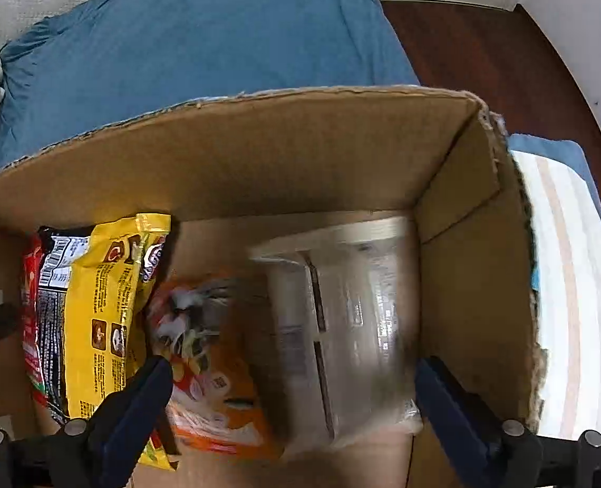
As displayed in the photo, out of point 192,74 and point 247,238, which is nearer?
point 247,238

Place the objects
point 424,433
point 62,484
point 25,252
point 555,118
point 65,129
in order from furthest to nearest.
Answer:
point 555,118 → point 65,129 → point 25,252 → point 424,433 → point 62,484

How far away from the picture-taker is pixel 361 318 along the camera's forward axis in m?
0.164

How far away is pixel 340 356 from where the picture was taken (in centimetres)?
16.1

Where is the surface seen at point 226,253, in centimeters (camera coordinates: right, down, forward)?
(-4.9, 0.6, 21.2)

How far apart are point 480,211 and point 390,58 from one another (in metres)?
0.903

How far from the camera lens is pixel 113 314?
0.175 meters

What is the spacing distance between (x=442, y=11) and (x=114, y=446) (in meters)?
1.937

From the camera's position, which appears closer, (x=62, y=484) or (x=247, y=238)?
(x=62, y=484)

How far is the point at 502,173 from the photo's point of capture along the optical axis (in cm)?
9.1

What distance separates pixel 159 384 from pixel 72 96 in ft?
3.632

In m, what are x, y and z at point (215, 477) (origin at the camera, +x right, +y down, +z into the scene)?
(-0.062, 0.168, 0.184)

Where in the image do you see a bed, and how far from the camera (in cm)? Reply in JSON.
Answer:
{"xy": [201, 27], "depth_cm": 81.1}

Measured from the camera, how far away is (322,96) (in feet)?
0.320

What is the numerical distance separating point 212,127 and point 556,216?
245 millimetres

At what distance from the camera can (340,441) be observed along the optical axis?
161mm

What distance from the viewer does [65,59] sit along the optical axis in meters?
0.817

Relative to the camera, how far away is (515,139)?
0.239m
